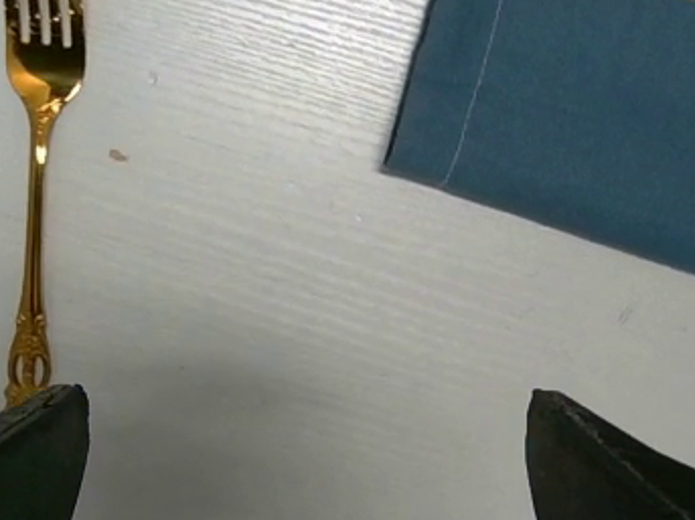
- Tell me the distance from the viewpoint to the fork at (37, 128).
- 27.5 centimetres.
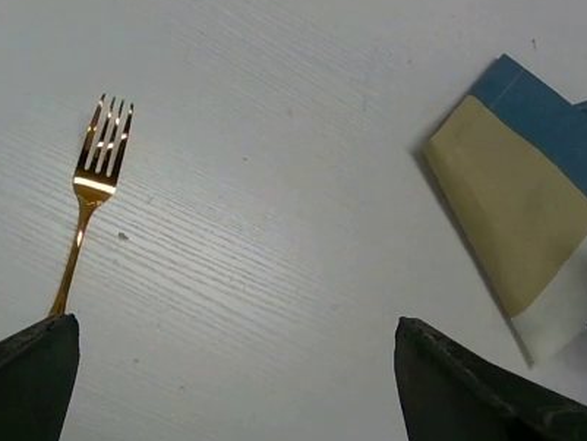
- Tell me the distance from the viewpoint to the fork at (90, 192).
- 35.8 centimetres.
